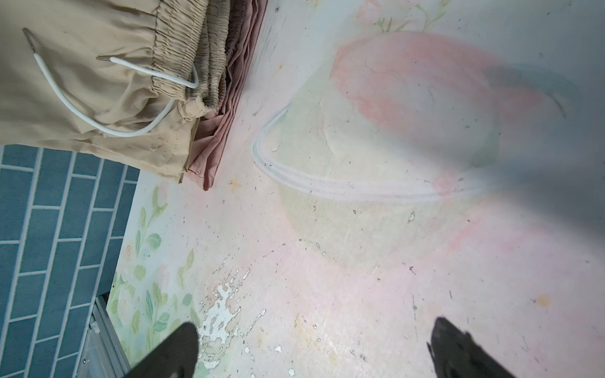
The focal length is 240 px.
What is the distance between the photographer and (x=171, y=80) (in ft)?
0.83

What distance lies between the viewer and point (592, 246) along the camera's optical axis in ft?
0.42

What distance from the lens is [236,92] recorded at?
1.054 feet

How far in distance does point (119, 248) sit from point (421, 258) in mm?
645

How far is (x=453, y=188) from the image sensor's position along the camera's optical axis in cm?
17.0

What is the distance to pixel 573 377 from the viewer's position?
0.12 meters

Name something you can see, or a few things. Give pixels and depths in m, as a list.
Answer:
- pink shorts [222,131]: 0.328 m

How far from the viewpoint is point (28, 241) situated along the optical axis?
446 millimetres

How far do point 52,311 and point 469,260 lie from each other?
0.74 m

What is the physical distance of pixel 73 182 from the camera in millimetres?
467

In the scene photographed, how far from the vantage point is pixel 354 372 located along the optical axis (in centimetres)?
19.6

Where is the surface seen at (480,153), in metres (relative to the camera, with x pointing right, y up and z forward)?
(0.124, 0.023, 0.163)

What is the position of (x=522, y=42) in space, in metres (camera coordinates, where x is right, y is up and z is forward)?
(0.146, 0.091, 0.156)

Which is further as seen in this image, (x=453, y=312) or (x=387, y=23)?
(x=387, y=23)

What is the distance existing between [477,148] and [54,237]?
2.230 ft

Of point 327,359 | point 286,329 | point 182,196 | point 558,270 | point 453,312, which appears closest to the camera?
point 558,270

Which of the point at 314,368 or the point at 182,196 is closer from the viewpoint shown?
the point at 314,368

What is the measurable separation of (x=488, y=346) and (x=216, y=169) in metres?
0.33
